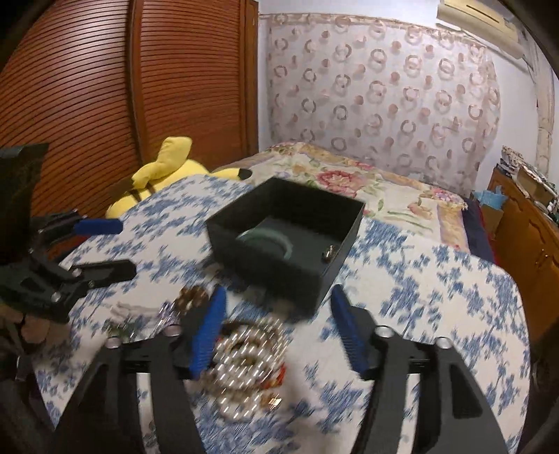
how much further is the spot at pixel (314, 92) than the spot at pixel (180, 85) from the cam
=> 97.9 cm
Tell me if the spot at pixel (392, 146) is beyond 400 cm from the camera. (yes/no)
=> no
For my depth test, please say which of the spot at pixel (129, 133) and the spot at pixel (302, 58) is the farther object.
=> the spot at pixel (302, 58)
